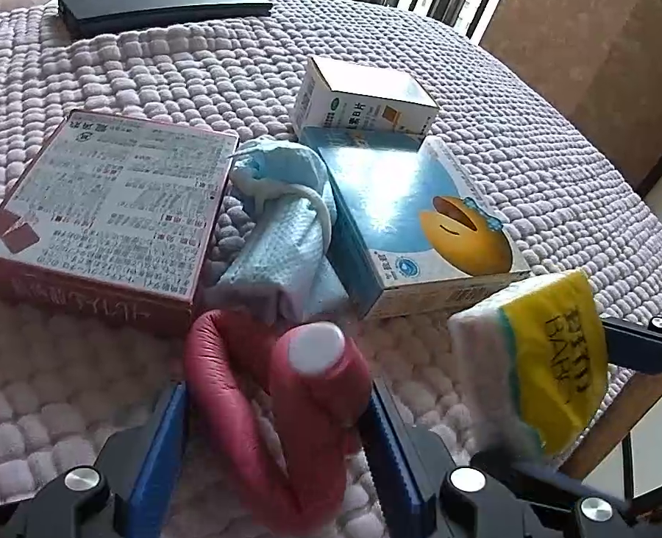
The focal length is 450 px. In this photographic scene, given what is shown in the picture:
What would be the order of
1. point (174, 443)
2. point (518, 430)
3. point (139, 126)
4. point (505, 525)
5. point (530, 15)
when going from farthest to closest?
point (530, 15) → point (139, 126) → point (518, 430) → point (174, 443) → point (505, 525)

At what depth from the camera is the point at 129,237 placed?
127 millimetres

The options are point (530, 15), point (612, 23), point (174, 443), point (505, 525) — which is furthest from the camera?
point (530, 15)

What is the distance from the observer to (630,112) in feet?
2.939

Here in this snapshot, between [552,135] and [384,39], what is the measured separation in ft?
0.557

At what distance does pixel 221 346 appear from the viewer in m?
0.116

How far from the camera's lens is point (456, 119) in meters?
0.306

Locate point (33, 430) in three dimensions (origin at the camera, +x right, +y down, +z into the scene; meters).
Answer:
(-0.083, 0.045, 0.102)

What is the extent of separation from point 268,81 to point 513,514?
25.2 centimetres

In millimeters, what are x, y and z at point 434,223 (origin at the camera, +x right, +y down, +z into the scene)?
(41, -18, 176)

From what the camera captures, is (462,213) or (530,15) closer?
(462,213)

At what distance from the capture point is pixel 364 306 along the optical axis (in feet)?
0.513

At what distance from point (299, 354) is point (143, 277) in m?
0.053

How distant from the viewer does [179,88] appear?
0.222 m

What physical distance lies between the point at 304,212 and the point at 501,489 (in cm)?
9.8

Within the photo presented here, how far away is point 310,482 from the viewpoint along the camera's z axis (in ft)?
0.320

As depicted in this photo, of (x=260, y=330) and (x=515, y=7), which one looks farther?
(x=515, y=7)

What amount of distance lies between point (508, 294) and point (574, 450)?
95 mm

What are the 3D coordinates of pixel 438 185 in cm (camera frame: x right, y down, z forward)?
(4.8, -3.6, 19.3)

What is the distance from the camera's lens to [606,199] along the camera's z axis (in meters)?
0.317

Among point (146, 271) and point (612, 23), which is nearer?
point (146, 271)

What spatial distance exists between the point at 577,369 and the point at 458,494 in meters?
0.082

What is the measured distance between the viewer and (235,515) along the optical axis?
10.9cm
